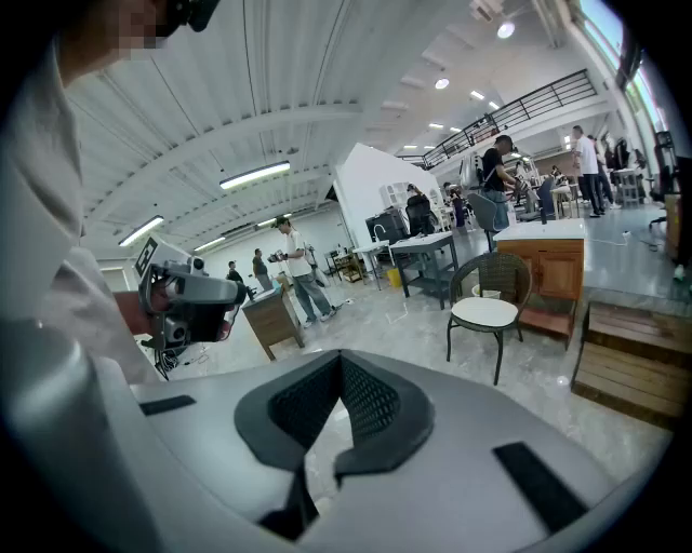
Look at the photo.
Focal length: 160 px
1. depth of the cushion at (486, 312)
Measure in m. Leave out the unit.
0.79
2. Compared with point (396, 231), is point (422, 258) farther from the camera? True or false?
False
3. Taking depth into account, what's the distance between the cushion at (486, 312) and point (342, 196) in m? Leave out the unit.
3.89
